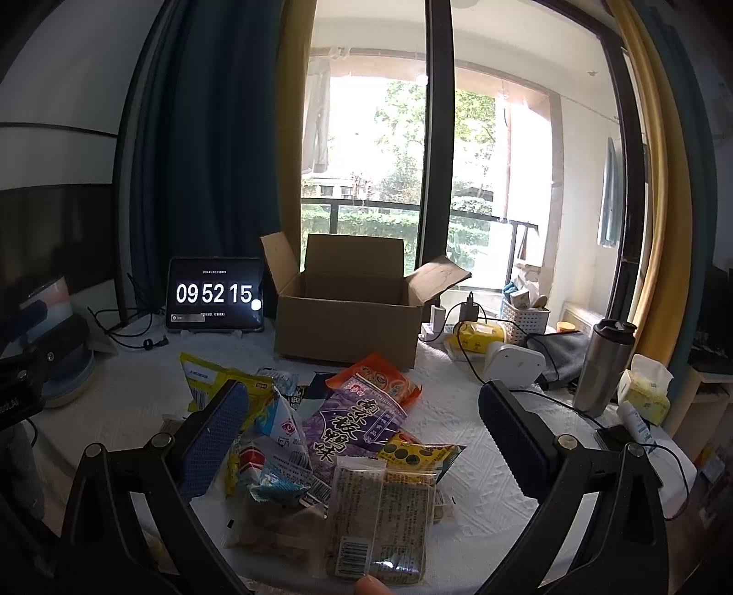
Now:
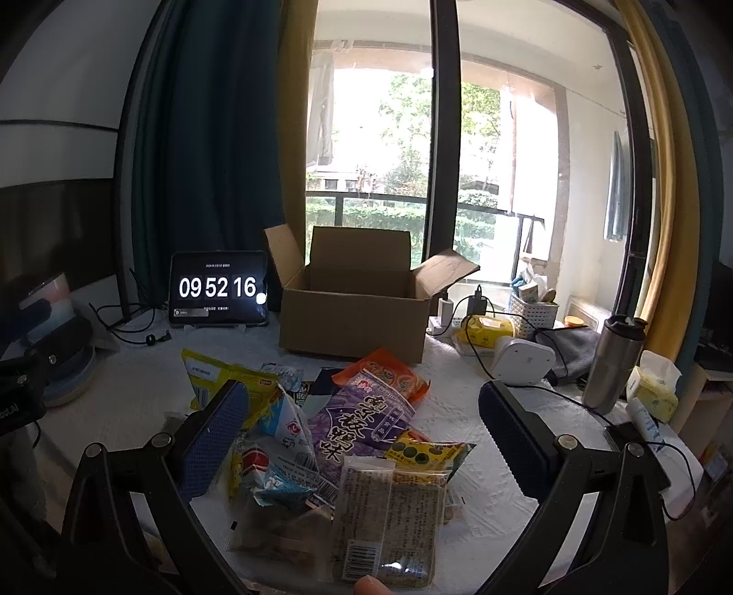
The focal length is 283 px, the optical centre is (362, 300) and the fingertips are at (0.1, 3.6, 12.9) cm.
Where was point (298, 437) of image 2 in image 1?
[292, 436]
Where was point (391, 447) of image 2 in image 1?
[383, 449]
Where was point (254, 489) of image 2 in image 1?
[250, 485]
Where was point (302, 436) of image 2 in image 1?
[296, 436]
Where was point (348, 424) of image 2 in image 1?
[341, 426]
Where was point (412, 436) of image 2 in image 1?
[404, 439]
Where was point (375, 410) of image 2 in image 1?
[367, 413]
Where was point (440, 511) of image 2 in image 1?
[429, 510]
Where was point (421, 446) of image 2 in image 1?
[412, 448]
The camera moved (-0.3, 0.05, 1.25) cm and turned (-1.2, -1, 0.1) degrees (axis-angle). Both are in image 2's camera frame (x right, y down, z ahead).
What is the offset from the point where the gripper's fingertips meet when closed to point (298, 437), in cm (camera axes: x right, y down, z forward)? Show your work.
Same point in image 1: (292, 436)
Lens distortion: too large to triangulate
Estimated depth ≈ 19.3 cm
Right of the camera ≈ -4.9 cm
Down from the camera ≈ 10.4 cm
From the fingertips = (right, down, depth) - fingertips = (-4.9, 10.4, 19.3) - (0.1, 3.6, 12.9) = (-5.0, 6.8, 6.4) cm
Would closing now pinch that exact spot? no
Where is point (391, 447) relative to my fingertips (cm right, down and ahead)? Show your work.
Same point in image 1: (383, 449)
Lens distortion: too large to triangulate
Estimated depth ≈ 28.0 cm
Right of the camera ≈ 3.1 cm
Down from the camera ≈ 16.3 cm
From the fingertips = (right, down, depth) - fingertips = (3.1, 16.3, 28.0) - (0.1, 3.6, 12.9) = (3.0, 12.7, 15.1) cm
Would closing now pinch that exact spot? no
